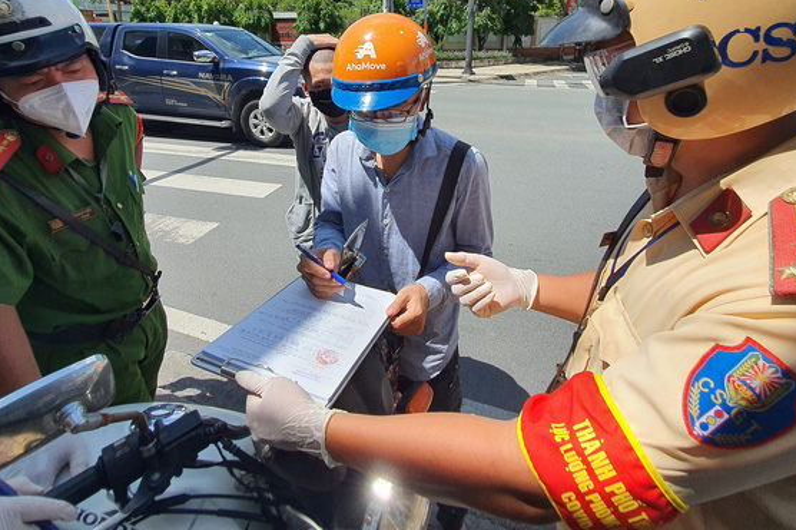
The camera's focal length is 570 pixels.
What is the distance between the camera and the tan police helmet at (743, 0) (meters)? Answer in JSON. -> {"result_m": 0.522}
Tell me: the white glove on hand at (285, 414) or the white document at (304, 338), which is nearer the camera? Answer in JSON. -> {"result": "white glove on hand"}
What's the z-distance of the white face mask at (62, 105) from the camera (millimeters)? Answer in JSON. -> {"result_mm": 818}
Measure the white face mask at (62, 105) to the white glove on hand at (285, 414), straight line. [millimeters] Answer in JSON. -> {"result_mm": 550}
